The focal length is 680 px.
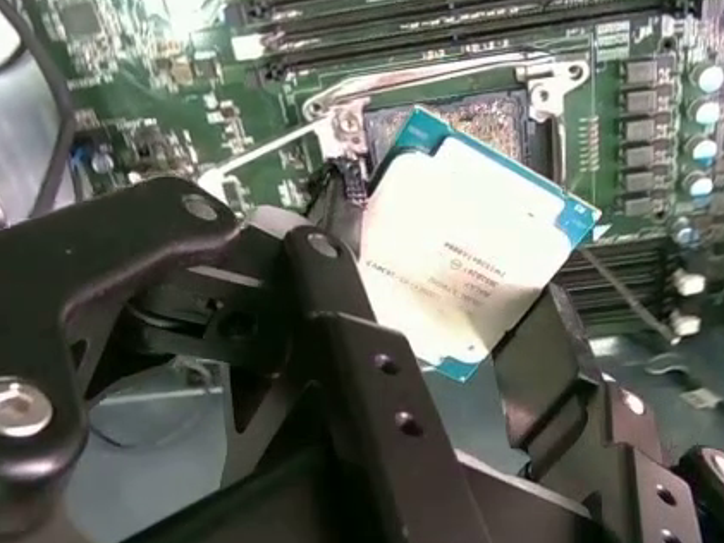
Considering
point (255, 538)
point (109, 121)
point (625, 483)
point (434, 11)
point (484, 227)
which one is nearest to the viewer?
point (255, 538)

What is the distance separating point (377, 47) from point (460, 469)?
193 mm

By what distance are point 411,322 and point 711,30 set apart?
6.38 inches

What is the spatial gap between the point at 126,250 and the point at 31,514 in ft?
0.126

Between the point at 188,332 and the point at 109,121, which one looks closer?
the point at 188,332

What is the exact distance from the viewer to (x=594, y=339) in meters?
0.300

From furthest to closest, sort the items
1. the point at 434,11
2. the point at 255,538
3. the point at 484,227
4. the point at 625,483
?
the point at 434,11
the point at 484,227
the point at 625,483
the point at 255,538

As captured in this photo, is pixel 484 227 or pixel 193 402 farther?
pixel 193 402

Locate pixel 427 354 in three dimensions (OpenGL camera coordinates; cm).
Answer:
(1.6, -2.0, -16.3)

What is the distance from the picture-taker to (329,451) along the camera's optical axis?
0.265ft

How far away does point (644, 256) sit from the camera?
276 millimetres

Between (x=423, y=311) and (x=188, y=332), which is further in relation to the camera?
(x=423, y=311)

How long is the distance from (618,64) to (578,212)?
0.117 m

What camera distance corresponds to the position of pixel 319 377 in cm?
9.0

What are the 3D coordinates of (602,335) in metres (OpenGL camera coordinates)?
(0.108, -0.029, -0.299)

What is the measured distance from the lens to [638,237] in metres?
0.274

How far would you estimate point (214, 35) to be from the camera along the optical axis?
24.7 centimetres

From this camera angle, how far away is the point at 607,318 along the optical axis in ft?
0.962

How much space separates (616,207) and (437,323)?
14.3 centimetres

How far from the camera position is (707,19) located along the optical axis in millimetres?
230

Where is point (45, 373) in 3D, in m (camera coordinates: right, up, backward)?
(-0.032, -0.010, -0.069)

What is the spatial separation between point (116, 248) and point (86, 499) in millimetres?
222

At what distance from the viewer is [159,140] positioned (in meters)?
0.269
